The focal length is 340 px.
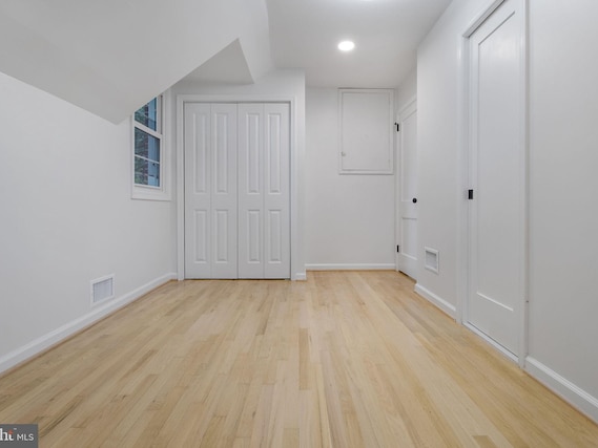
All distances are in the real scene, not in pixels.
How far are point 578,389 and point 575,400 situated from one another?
0.04m

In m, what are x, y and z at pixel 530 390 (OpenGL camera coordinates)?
(0.99, -0.72, -1.47)

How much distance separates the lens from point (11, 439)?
1.16 m

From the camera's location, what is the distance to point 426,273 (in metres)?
3.10

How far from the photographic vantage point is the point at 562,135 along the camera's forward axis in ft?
4.72

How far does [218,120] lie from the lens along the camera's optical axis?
3890 millimetres

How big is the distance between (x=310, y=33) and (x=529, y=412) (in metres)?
3.15

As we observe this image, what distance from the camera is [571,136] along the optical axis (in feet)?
4.57

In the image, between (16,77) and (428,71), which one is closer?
(16,77)

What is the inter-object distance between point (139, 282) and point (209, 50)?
2059 mm

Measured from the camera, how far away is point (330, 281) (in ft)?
12.7

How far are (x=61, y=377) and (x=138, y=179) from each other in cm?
195

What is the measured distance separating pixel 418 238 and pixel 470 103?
1.37 meters

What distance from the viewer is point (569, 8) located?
1407 millimetres

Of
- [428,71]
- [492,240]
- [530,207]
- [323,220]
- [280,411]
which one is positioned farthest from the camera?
[323,220]

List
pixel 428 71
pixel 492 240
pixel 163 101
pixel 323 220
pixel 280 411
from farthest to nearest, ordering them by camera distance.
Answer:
pixel 323 220, pixel 163 101, pixel 428 71, pixel 492 240, pixel 280 411

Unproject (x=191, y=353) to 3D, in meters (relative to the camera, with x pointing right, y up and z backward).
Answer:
(-0.58, -0.70, -1.87)

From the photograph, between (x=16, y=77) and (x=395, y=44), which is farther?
(x=395, y=44)

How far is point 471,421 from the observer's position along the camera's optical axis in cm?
124

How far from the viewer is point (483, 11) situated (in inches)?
82.3

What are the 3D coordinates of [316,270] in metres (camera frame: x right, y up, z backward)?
(0.24, -0.61, -4.55)

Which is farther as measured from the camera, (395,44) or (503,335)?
(395,44)

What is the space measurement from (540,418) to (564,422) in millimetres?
77
